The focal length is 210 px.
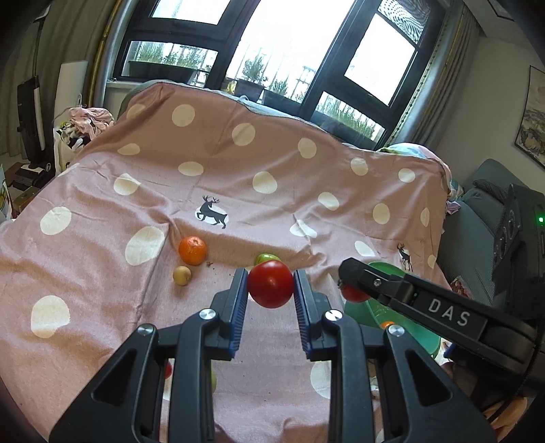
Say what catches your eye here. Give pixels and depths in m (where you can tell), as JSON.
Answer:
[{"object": "grey sofa", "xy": [477, 218]}, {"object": "pink dotted cloth", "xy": [102, 211], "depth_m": 0.271}, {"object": "green bowl", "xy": [409, 324]}, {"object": "large window", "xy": [273, 51]}, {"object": "red tomato", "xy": [271, 285], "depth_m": 0.111}, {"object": "small yellowish fruit", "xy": [182, 275], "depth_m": 0.249}]

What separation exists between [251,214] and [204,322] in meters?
0.38

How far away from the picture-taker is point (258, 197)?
497 mm

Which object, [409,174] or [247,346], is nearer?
[247,346]

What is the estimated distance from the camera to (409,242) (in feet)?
1.95

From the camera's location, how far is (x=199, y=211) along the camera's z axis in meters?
0.39

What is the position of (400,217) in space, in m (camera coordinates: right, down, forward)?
(0.424, -0.018, 0.604)

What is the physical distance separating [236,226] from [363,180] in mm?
469

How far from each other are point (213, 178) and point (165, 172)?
0.12 metres

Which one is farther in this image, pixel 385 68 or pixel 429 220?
pixel 385 68

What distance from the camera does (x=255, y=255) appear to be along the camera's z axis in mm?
340

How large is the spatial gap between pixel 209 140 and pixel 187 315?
0.47 metres

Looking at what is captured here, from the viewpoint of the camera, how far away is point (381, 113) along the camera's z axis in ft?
3.84

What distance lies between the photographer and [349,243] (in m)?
0.51

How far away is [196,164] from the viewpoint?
20.21 inches

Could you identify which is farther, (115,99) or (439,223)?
(115,99)

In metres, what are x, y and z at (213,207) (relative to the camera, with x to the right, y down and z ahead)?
(-0.123, -0.032, 0.416)

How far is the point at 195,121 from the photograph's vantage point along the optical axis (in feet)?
1.67
